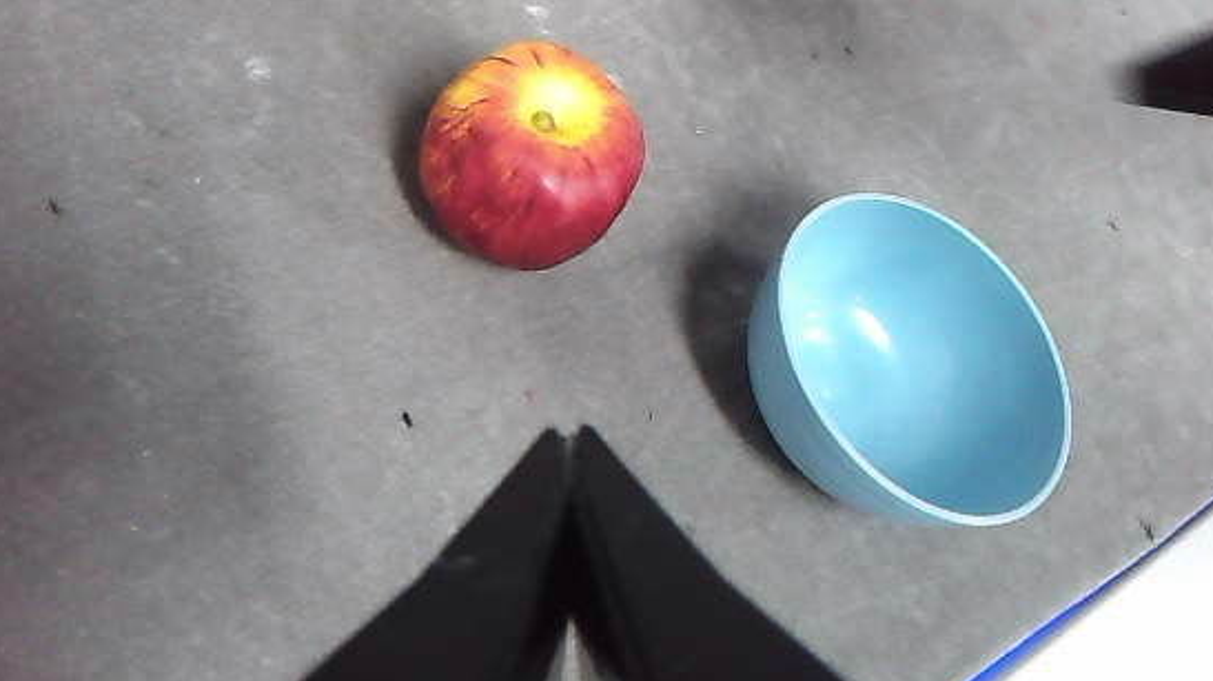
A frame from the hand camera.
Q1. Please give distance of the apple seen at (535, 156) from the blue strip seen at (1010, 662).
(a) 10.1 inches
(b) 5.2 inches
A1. (a)

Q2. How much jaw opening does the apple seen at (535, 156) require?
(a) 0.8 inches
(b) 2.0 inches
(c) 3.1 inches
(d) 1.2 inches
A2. (c)

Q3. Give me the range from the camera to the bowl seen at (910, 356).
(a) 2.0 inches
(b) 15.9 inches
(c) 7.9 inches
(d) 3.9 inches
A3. (b)

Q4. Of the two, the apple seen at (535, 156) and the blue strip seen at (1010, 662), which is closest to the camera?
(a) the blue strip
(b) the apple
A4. (b)

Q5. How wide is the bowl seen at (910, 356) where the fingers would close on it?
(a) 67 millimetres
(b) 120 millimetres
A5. (b)

